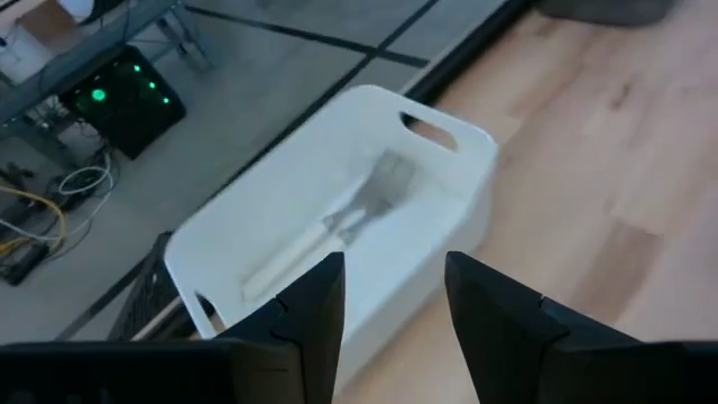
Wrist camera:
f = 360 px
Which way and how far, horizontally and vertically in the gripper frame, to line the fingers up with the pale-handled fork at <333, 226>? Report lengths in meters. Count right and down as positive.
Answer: [-0.035, 0.065]
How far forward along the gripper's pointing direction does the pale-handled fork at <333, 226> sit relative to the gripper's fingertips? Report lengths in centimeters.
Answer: 18.4
